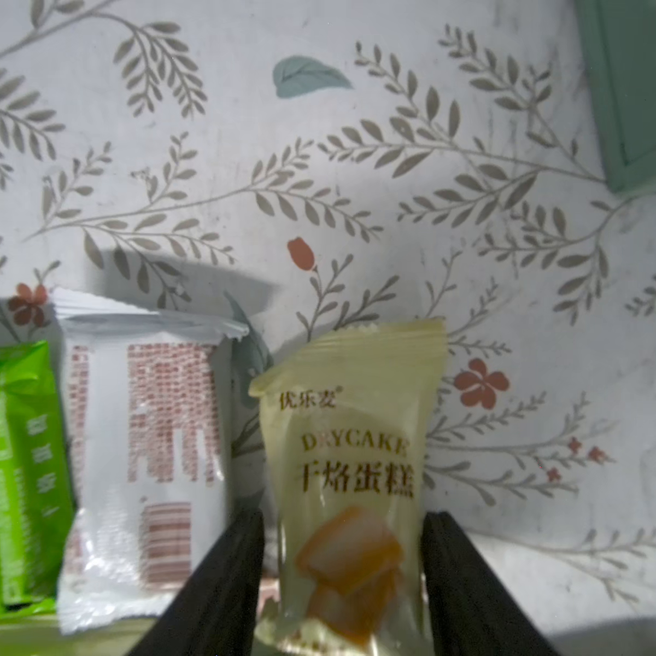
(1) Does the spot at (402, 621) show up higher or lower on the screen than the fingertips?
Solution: lower
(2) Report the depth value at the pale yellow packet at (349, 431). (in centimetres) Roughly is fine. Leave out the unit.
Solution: 9
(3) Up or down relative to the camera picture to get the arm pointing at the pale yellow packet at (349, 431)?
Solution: up
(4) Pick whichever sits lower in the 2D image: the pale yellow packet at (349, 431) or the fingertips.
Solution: the fingertips
